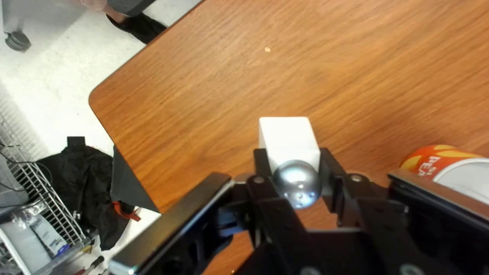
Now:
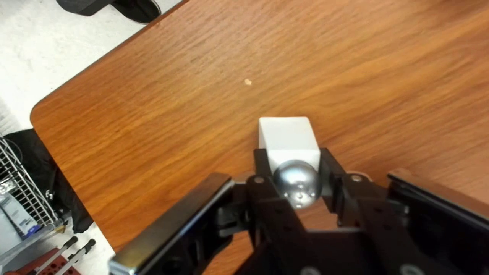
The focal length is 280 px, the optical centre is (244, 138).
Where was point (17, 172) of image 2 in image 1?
[47, 193]
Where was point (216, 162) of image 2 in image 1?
[244, 120]
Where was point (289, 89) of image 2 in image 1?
[300, 51]
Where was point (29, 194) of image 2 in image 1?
[59, 215]
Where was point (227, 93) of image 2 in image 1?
[251, 60]
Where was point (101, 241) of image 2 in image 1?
hidden
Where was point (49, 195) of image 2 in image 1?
[77, 215]
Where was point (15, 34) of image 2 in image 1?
[44, 67]
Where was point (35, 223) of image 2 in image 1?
[64, 242]
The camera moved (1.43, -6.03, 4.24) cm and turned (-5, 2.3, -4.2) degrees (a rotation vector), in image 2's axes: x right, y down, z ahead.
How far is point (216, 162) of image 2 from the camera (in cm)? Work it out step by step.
Same point in image 1: (244, 120)
Lens distortion: small
Corrected for the turn = (244, 120) rotated by (5, -2.3, 4.2) degrees = (235, 95)
Disparity in y = 95 - 162 = -67 px
Pixels from centre = 95 - 138 = -43 px
Depth = (focal length * move down - pixels from centre * move ahead) / disparity = (280 * (-6.03) - (-43) * 4.24) / (-67) = (-1688.4 - (-182.32)) / (-67) = -1506.08 / (-67) = 22.5 cm
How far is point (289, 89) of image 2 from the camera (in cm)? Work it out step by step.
Same point in image 1: (300, 51)
Lens distortion: small
Corrected for the turn = (300, 51) rotated by (5, -2.3, 4.2) degrees = (297, 28)
Disparity in y = 28 - 89 = -61 px
Pixels from centre = 28 - 138 = -110 px
Depth = (focal length * move down - pixels from centre * move ahead) / disparity = (280 * (-6.03) - (-110) * 4.24) / (-61) = (-1688.4 - (-466.4)) / (-61) = -1222 / (-61) = 20.0 cm
